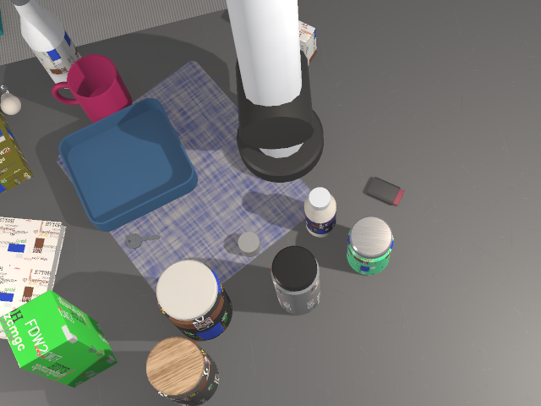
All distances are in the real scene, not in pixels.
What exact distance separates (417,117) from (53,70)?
0.584 metres

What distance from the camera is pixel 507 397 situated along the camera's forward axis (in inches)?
41.46

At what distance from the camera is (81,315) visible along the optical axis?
104.5 cm

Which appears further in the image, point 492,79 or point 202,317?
point 492,79

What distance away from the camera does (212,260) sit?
3.786 feet

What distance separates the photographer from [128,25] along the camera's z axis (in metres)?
2.428

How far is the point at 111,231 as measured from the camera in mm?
1183

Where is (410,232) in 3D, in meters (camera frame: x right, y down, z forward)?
(0.210, 0.044, 1.145)

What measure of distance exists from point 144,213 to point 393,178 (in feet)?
1.274

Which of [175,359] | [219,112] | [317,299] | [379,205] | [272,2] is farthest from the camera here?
[219,112]

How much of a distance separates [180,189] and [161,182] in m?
0.047

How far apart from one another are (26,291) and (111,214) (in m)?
0.170

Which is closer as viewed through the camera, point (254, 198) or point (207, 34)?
point (254, 198)

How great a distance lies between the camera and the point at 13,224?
46.28 inches

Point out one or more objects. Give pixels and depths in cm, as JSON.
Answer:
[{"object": "jar", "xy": [182, 371], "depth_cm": 96.7}, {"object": "mug", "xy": [94, 83], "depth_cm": 125.0}]

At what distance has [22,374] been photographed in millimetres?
1117

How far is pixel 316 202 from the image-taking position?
3.458ft

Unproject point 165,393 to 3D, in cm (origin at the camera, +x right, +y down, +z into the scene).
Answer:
(-13.2, 24.0, 96.1)
